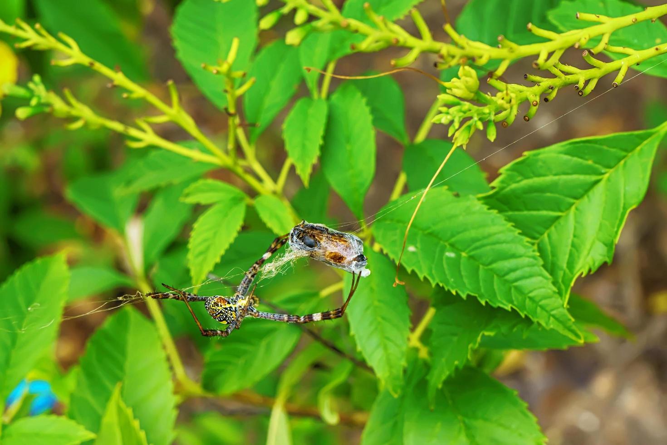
* **the green leaf located at <473, 255> span across:** 2.3 cm.
* **the green leaf located at <473, 255> end-to-end length:** 6.1 cm.
* **d(the spider located at <299, 247>, the green leaf located at <473, 255>):** 4.7 cm.
